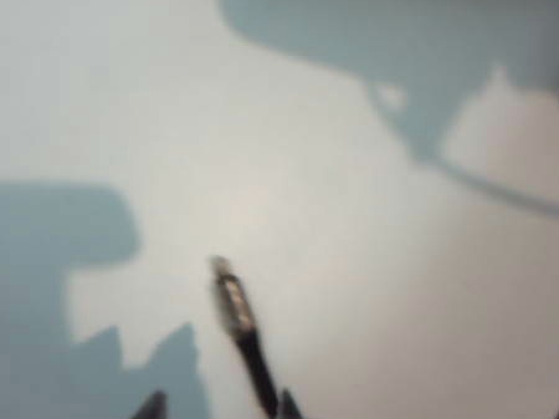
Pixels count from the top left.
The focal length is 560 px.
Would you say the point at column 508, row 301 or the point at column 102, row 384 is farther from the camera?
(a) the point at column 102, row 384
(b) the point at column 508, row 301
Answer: b
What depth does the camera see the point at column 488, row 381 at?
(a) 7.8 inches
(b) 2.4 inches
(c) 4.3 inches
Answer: a
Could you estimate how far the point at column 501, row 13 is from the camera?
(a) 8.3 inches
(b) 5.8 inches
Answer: a
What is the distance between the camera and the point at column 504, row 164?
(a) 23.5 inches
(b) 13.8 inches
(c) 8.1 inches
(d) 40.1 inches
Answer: c
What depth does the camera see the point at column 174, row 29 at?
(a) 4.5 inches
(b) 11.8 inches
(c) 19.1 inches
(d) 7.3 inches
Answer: d
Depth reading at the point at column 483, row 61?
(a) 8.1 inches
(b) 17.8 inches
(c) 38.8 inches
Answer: a
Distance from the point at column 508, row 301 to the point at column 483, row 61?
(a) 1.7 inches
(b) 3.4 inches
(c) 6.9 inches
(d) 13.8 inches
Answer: b
